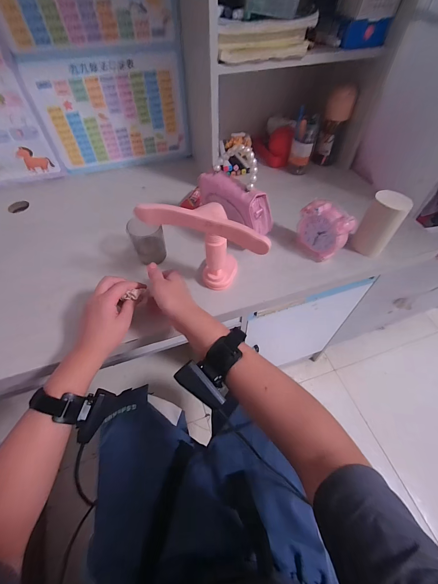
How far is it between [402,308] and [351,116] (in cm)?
77.7

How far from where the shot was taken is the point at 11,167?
66.3 centimetres

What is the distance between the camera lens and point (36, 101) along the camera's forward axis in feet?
1.939

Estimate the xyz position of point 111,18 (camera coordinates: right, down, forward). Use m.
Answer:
(-0.216, -0.549, 0.526)

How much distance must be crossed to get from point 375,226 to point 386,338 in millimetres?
950

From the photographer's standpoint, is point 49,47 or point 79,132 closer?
point 49,47

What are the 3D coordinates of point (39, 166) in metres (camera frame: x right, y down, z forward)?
(-0.466, -0.328, 0.682)

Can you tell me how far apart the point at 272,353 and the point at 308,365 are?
18.1cm

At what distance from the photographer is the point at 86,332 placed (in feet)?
1.248

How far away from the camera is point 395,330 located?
1.198 m

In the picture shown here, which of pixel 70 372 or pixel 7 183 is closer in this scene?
pixel 70 372

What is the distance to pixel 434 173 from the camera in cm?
54.5

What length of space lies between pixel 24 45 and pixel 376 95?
76.1 centimetres

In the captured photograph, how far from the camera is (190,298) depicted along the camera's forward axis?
14.56 inches

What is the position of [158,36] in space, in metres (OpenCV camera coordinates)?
(-0.132, -0.558, 0.573)

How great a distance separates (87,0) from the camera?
50.0cm

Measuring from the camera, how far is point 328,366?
47.10 inches

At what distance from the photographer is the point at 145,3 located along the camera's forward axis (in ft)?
1.728

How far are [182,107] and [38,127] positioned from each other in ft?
1.161

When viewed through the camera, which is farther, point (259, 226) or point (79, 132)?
point (79, 132)

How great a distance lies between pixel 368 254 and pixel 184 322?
42.0 centimetres

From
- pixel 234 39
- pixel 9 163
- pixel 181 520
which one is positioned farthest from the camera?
pixel 9 163

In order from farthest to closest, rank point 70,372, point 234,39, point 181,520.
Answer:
point 234,39 > point 181,520 > point 70,372
